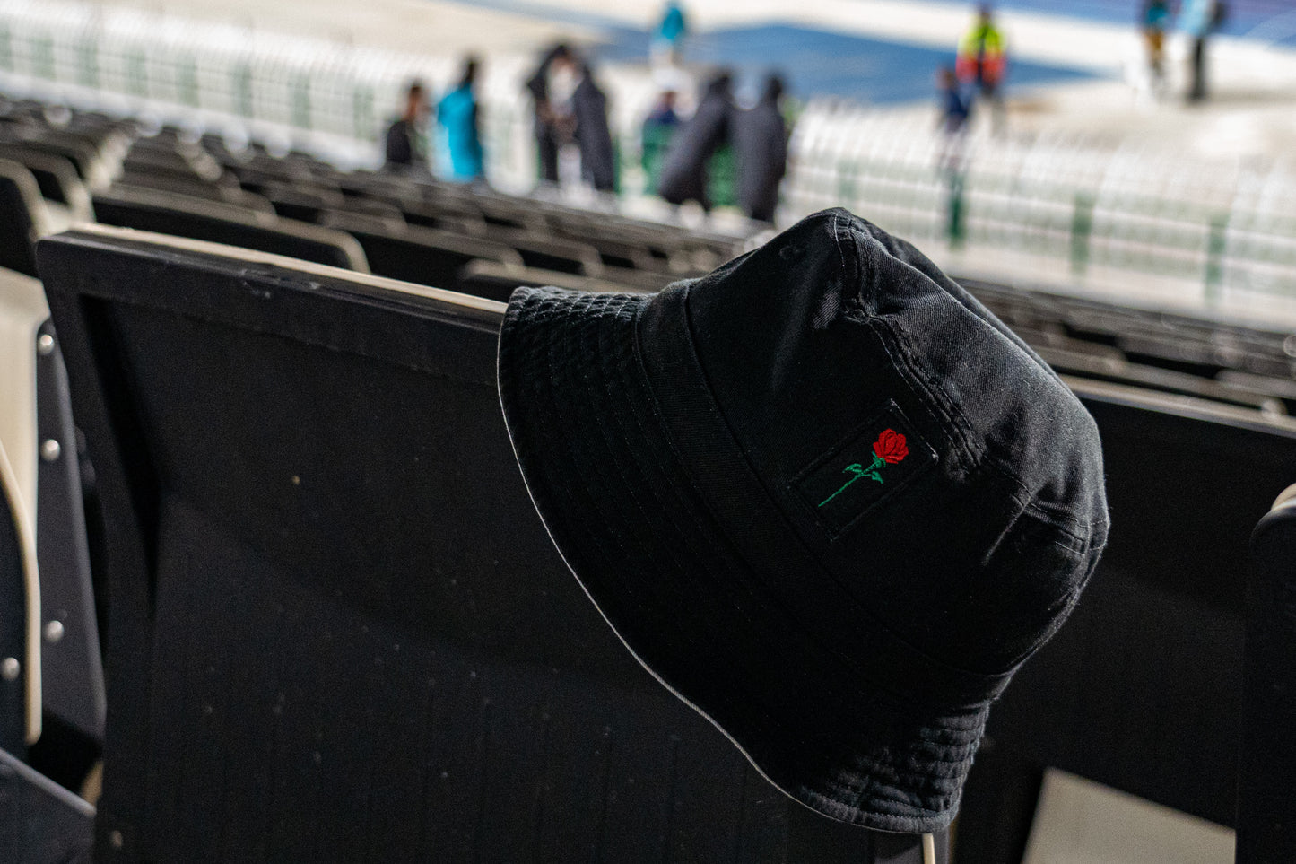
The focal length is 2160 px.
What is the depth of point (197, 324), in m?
2.019
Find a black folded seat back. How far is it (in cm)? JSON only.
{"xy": [226, 226], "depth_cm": 319.2}
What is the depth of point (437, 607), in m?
1.999
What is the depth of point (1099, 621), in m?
2.378
